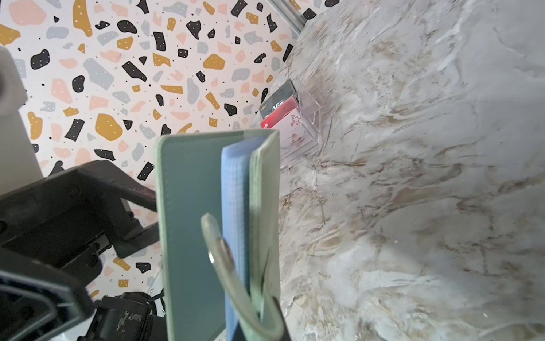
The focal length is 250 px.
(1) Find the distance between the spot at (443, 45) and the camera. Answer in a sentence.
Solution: It's roughly 301 millimeters from the lens.
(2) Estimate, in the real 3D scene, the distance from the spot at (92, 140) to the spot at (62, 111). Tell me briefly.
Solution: Around 84 millimeters.
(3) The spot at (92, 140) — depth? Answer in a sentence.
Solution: That's 595 millimeters.
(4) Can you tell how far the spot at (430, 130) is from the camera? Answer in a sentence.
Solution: The spot at (430, 130) sits about 262 millimeters away.
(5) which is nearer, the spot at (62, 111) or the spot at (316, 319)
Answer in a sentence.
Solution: The nearer one is the spot at (316, 319).
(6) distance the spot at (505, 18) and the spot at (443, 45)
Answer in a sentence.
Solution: I'd say 54 millimeters.
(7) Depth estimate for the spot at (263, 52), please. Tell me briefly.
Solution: 737 millimeters from the camera.
